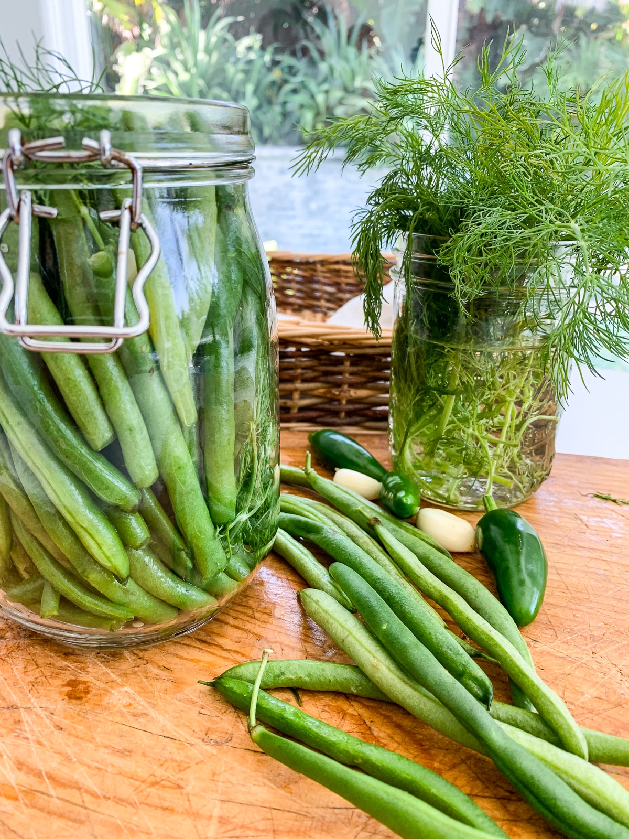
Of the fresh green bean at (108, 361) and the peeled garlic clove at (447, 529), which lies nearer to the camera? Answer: The fresh green bean is in front.
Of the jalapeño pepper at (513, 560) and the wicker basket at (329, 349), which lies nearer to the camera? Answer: The jalapeño pepper is in front.
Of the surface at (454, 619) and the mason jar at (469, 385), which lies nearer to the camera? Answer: The surface at (454, 619) is in front.
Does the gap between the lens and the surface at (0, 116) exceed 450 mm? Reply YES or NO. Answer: NO
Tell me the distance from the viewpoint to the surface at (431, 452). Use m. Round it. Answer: Approximately 0.45 m.
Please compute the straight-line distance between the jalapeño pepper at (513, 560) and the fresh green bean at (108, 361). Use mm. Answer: roughly 180 mm
